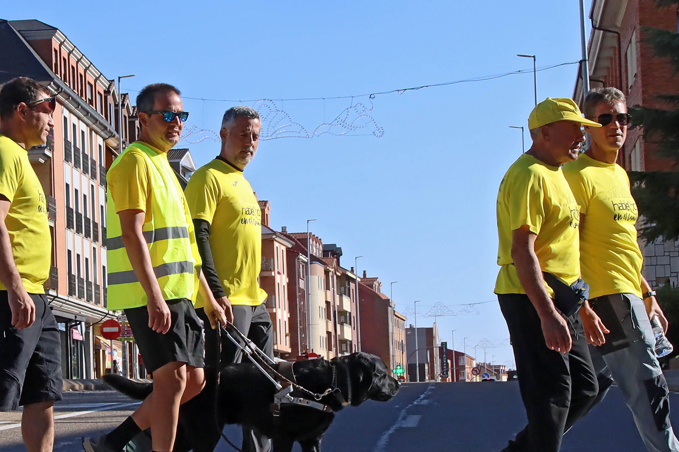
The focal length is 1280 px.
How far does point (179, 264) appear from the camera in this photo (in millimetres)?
6076

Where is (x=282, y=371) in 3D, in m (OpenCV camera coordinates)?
(-0.28, 0.71, 6.20)

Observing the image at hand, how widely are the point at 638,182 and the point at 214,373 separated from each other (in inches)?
1018

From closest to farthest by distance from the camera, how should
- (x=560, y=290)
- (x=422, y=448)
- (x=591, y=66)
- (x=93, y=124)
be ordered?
(x=560, y=290) → (x=422, y=448) → (x=591, y=66) → (x=93, y=124)

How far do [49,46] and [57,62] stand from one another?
1.38 m

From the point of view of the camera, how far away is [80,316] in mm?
57886

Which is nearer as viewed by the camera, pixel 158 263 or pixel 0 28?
pixel 158 263

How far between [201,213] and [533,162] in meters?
1.87

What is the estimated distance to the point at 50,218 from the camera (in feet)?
197

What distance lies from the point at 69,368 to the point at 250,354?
52519 mm

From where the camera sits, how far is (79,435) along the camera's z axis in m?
11.5

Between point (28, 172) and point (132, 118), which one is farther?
point (132, 118)

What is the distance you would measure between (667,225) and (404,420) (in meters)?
17.4

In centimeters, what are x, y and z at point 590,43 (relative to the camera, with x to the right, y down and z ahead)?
(1004, -734, 5110)

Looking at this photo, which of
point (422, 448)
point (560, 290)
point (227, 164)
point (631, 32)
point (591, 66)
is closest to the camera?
point (560, 290)

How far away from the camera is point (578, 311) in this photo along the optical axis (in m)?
5.69

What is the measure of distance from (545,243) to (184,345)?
1722 millimetres

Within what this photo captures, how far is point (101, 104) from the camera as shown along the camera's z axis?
6997 cm

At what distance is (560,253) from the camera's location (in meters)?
5.76

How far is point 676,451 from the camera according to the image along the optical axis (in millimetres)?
5855

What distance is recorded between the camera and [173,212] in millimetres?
6172

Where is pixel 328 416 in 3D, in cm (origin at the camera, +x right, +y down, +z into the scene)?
(-5, 91, 608)
